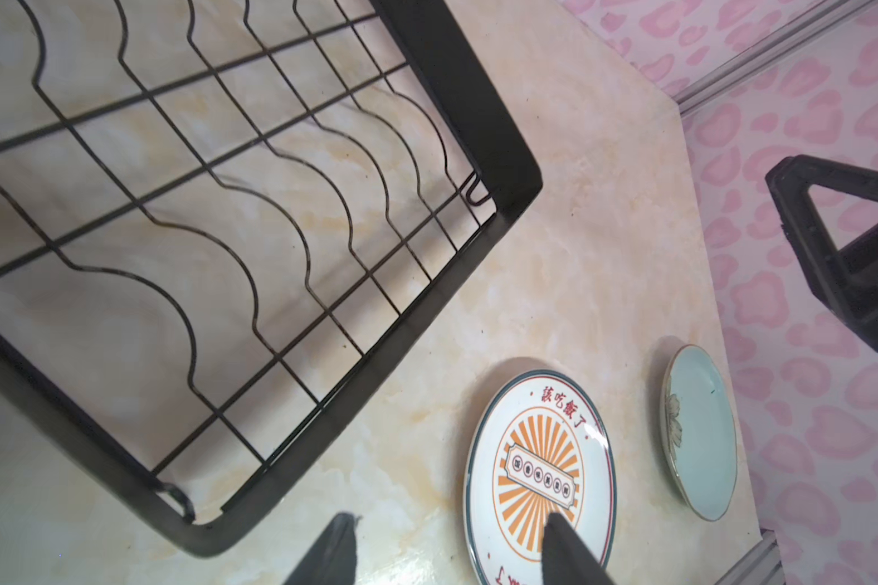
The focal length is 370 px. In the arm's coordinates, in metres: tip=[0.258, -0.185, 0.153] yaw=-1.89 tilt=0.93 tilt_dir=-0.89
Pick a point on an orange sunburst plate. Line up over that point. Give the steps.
Orange sunburst plate: pixel (539, 468)
Spot straight below the gripper: (289, 481)
Error right in the picture ~ 0.202 m
Error up in the picture ~ -0.004 m
Picture right, in the arm's axes = (cos(yaw), sin(yaw)) = (cos(-1.89), sin(-1.89)) = (-0.314, -0.949)
Picture up, in the arm's axes = (-sin(yaw), cos(yaw)) = (0.949, -0.314)
Move = error right * picture right + error up * picture up = 0.202 * (-0.314, -0.949) + (-0.004) * (0.949, -0.314) = (-0.067, -0.190) m
Goal = tip + move = (0.258, -0.185) + (-0.067, -0.190) = (0.191, -0.375) m
Distance to move = sqrt((-0.067)**2 + (-0.190)**2) = 0.201 m
Lined up before moving (within 0.02 m)? 0.201 >= 0.02, so no
